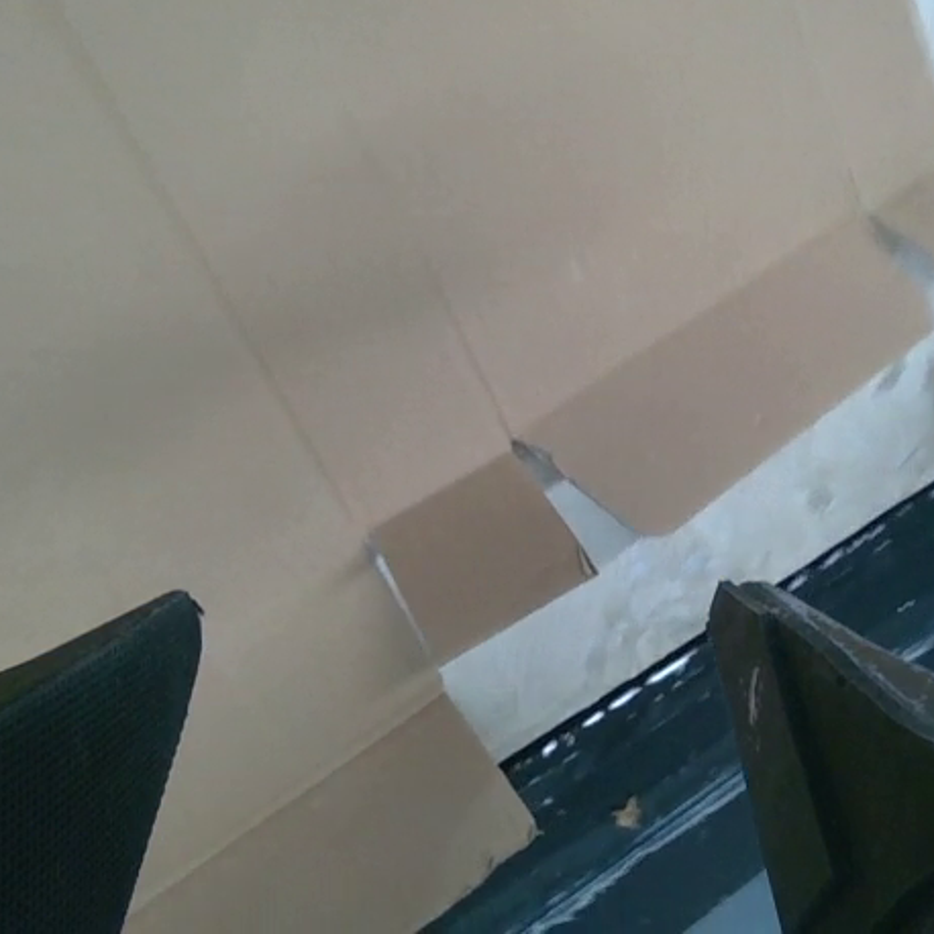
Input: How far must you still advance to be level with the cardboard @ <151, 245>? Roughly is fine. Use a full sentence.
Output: Measured along the approach axis, the fingertips are short of the cardboard @ <151, 245> by 13 cm.
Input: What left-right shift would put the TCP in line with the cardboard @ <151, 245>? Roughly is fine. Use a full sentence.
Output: The side-to-side move that centers the gripper on the cardboard @ <151, 245> is 10 cm left.
